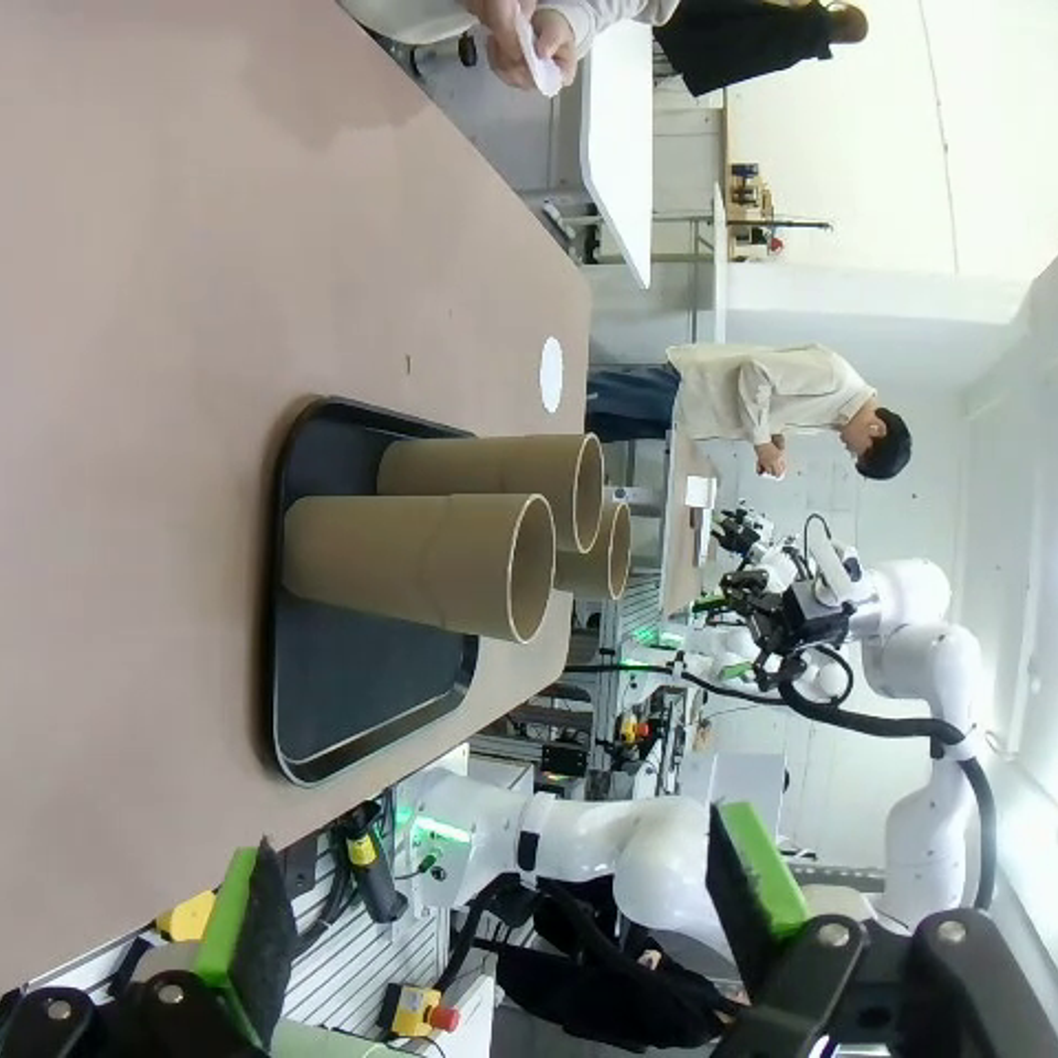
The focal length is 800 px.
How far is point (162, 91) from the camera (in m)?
0.339
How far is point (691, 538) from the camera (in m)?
2.632
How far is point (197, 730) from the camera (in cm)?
42.6
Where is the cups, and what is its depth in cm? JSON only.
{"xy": [430, 578], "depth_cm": 43.7}
